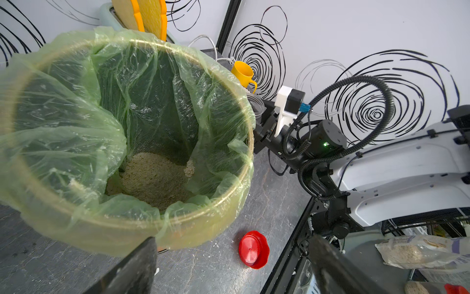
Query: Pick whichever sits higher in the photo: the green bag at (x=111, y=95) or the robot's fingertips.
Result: the green bag at (x=111, y=95)
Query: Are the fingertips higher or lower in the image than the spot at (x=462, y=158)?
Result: lower
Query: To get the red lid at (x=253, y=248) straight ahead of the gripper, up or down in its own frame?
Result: down
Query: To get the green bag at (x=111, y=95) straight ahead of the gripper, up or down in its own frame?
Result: up
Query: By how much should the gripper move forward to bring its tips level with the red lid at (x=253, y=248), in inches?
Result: 7.7 in
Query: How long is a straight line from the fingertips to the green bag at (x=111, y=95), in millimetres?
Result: 249 mm
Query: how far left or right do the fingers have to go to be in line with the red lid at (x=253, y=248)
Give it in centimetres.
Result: 5.0 cm right
